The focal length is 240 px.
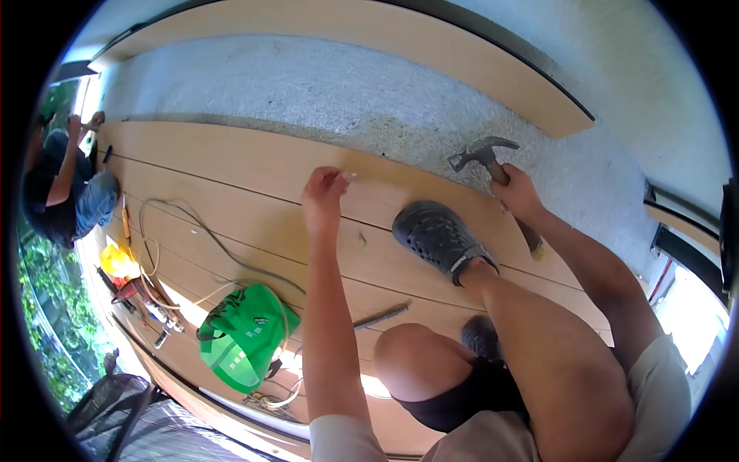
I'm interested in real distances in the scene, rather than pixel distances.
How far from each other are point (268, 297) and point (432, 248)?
1.453ft

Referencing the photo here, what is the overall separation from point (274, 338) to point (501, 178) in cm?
61.5

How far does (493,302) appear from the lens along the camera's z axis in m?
0.343

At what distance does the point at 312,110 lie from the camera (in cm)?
46.3

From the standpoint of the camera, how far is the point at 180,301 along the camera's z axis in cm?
69.7

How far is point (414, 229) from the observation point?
471 mm

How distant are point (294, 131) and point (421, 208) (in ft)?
1.104

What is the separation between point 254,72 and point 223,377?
0.812 meters

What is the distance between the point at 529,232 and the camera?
1.354ft

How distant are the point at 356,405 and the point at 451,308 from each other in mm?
413

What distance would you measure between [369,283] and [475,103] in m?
0.494

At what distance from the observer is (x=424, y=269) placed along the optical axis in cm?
57.5

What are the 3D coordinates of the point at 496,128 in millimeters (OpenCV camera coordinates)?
(270, -249, 450)

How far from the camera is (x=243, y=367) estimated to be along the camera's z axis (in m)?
0.550

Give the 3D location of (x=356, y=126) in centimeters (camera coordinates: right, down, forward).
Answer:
(-4.7, -24.2, 47.4)

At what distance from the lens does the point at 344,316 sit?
0.360 m

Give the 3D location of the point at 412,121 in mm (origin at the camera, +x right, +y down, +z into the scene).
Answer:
(74, -249, 464)

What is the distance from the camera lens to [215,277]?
24.83 inches
